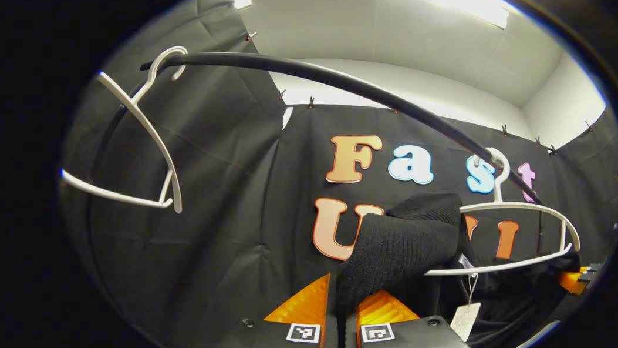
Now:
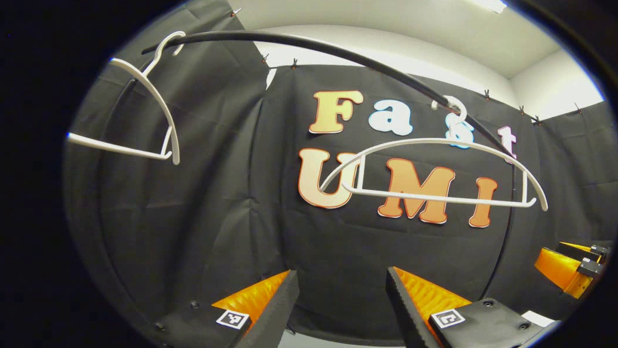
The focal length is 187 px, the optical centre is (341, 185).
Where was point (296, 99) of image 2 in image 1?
[312, 142]
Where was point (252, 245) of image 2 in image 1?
[260, 290]
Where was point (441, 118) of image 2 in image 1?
[461, 162]
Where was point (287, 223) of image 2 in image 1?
[299, 271]
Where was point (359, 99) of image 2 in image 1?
[378, 144]
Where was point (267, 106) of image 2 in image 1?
[283, 147]
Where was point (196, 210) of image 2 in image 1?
[203, 252]
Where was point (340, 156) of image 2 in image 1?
[358, 208]
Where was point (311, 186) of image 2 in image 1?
[327, 238]
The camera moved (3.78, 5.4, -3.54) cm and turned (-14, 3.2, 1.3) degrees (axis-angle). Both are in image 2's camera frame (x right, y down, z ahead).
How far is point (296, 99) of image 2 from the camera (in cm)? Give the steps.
Match in image 1: (312, 142)
Lens distortion: too large to triangulate
Depth by eye ≈ 95.6 cm
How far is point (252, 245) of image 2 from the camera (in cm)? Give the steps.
Match in image 1: (260, 290)
Lens distortion: too large to triangulate
Depth by eye ≈ 89.0 cm
